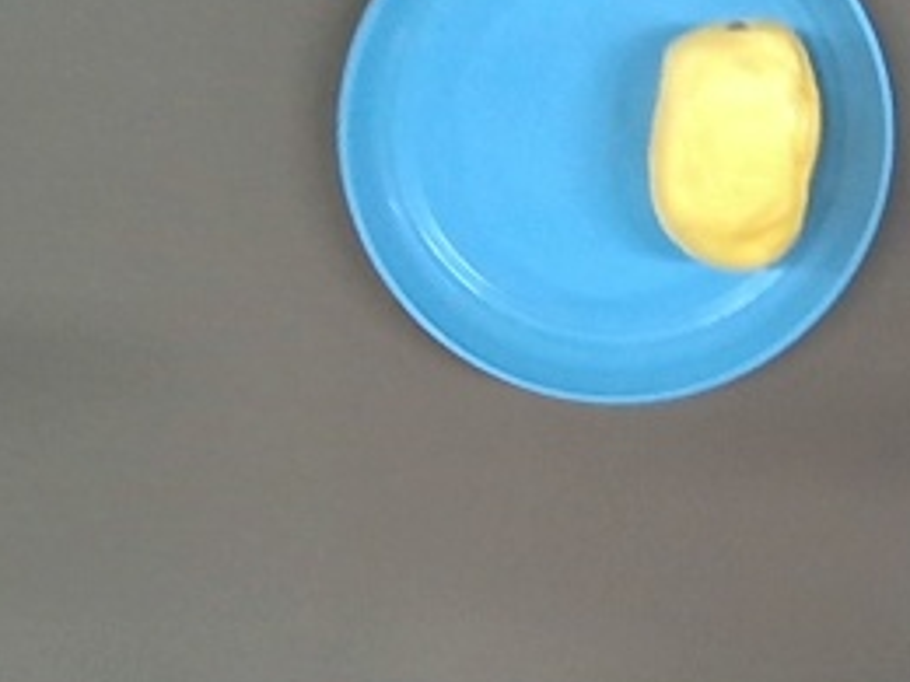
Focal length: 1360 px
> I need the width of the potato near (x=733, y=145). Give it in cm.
6.0cm or so.
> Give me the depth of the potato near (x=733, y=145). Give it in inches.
About 18.2in.
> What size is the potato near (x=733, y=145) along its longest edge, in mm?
88mm or so.
